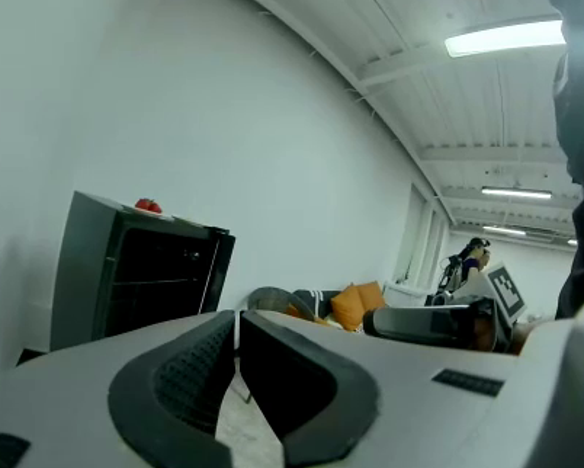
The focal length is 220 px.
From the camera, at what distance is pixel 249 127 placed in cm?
132.3

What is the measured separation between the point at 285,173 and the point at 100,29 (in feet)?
4.972

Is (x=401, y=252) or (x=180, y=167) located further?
(x=401, y=252)

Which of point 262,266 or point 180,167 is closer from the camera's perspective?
point 180,167

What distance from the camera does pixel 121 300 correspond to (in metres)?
0.705

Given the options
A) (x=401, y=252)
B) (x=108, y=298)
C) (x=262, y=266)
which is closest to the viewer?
(x=108, y=298)

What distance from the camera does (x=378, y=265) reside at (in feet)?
9.854

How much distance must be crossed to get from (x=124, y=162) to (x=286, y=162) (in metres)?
1.119

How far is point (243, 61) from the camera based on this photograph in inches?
46.77

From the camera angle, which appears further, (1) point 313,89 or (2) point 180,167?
(1) point 313,89

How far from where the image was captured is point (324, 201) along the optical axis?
1980mm

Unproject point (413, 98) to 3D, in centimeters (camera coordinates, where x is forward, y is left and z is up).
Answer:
(212.9, -142.7, 143.3)

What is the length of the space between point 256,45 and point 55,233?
1756 mm

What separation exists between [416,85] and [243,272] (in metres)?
2.461

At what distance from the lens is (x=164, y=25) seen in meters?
0.786

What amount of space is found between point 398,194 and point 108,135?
3384 millimetres

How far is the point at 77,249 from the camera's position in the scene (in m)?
0.415

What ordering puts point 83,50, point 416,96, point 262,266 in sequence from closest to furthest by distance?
point 83,50
point 262,266
point 416,96

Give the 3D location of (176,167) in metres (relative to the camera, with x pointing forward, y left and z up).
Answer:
(1.057, 0.631, 0.363)

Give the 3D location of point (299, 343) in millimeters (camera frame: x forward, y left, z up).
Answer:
(84, -4, -43)

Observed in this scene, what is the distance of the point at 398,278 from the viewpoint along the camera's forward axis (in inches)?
147.85

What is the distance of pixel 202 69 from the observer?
1.019m

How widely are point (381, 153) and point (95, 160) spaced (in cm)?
284.3
